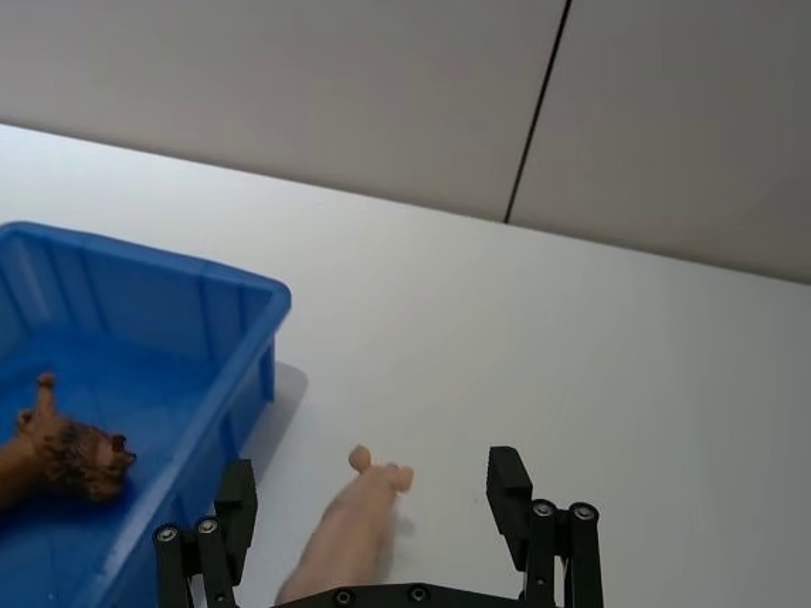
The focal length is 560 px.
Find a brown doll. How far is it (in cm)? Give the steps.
Position in the image: (349, 540)
Endpoints: (319, 523), (379, 553)
Size in the image = sqrt((379 - 319)**2 + (553 - 523)**2) = 67 px
Real size ~ 2.7 cm
Depth = focal length * real size / size in the image = 560 * 2.7 / 67 = 22.6 cm
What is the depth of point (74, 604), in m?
0.17
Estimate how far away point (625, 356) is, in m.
0.39
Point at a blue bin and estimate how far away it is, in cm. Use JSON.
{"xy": [153, 339], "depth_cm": 34.6}
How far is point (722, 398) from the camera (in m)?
0.36
